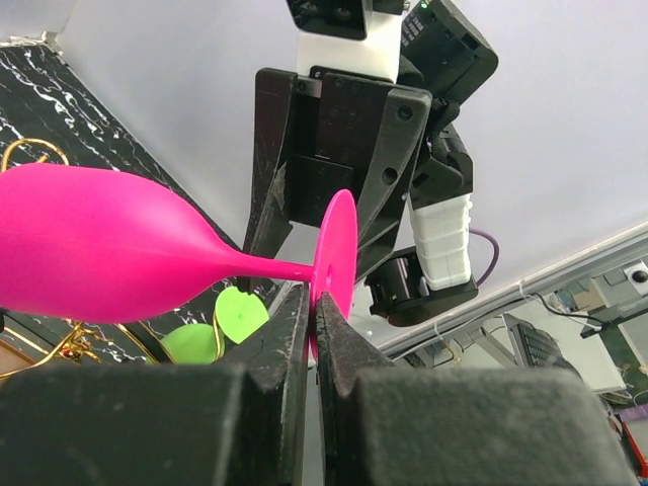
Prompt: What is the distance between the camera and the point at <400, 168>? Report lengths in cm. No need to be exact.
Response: Around 21 cm

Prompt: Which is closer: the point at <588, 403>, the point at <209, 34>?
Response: The point at <588, 403>

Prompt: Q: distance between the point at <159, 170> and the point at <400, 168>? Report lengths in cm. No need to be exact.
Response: Around 78 cm

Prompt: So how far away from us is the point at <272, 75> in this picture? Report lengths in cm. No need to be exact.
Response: Around 21 cm

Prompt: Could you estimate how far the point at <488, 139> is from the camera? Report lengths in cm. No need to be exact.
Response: Around 71 cm

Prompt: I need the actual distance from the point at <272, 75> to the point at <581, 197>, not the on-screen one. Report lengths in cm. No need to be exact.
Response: Around 71 cm

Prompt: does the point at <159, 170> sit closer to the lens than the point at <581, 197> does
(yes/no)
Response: No

